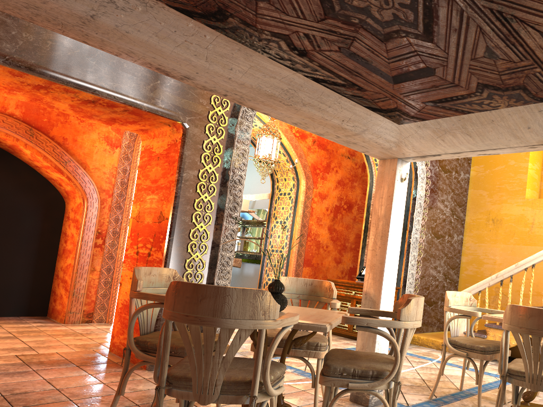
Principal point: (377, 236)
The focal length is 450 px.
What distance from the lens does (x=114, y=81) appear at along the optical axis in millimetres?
4453

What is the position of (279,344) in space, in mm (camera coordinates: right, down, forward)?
(-846, 928, 3867)

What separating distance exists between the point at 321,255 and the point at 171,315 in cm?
860

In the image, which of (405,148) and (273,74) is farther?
(405,148)

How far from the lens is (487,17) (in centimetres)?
211

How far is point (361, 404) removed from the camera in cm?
443

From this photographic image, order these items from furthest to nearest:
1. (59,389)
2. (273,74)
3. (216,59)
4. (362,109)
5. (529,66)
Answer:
(59,389), (362,109), (273,74), (216,59), (529,66)

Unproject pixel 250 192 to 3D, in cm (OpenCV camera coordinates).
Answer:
(-370, -124, 1276)

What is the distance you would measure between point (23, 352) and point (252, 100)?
4201 mm

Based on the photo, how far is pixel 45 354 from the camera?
5101 millimetres

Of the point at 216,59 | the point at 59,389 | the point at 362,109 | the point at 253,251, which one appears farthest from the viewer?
the point at 253,251

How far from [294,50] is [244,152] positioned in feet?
10.0

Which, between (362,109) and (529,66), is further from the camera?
(362,109)

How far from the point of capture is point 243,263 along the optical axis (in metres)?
12.5

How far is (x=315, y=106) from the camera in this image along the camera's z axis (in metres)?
3.36

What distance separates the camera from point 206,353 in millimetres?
2403

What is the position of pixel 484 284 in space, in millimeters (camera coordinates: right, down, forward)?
(1799, 828, 7711)

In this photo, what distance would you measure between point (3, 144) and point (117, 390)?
223 inches

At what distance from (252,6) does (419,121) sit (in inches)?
68.4

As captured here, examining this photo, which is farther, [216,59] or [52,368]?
[52,368]

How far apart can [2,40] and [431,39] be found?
3.78 meters

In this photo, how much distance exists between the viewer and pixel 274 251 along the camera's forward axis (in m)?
10.8

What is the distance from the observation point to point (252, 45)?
2633 millimetres
